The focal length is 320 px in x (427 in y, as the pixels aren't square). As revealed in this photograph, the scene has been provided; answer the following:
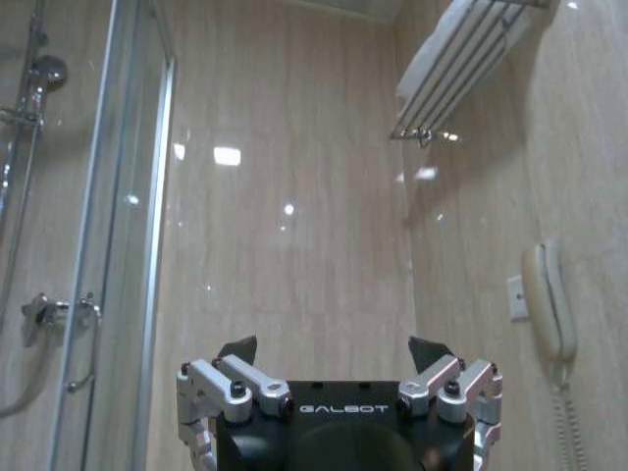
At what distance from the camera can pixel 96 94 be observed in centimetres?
129.9

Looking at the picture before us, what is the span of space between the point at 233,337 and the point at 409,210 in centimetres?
91.4

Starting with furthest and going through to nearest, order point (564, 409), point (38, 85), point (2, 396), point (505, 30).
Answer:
point (38, 85), point (2, 396), point (505, 30), point (564, 409)

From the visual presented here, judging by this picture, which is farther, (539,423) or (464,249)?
(464,249)

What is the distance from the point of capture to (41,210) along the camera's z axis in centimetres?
117.9

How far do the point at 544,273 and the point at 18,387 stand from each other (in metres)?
1.605

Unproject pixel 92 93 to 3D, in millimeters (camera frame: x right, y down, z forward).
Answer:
(-923, -446, 1305)

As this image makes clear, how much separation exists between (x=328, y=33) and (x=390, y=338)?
1197 millimetres

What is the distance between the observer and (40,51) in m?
1.276

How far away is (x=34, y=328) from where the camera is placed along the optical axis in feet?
3.374

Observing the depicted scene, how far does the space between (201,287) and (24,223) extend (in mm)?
652

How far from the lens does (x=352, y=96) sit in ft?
5.316

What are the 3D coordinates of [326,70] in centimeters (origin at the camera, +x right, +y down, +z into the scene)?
(5.3, -64.0, 161.7)

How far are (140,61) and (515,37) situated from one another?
1175 millimetres

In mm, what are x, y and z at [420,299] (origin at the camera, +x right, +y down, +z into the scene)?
(470, 208, 1422)

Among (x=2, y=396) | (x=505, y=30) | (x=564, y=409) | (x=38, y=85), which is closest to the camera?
(x=564, y=409)

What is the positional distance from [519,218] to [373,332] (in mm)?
693

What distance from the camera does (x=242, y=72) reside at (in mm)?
1497

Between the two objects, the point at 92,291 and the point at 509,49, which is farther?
the point at 509,49

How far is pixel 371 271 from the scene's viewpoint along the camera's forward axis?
1.456m

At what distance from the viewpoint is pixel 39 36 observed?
4.234ft

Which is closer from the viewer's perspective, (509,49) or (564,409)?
(564,409)

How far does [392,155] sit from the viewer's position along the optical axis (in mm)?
1605
